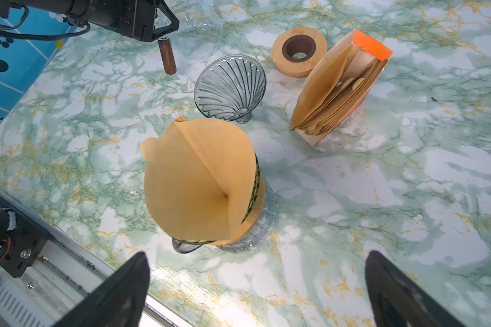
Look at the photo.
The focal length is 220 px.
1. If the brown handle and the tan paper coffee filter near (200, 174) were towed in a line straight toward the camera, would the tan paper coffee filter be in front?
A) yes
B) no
A
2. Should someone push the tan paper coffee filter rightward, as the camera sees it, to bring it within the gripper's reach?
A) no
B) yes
B
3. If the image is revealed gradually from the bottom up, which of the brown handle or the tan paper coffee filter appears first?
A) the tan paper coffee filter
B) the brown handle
A
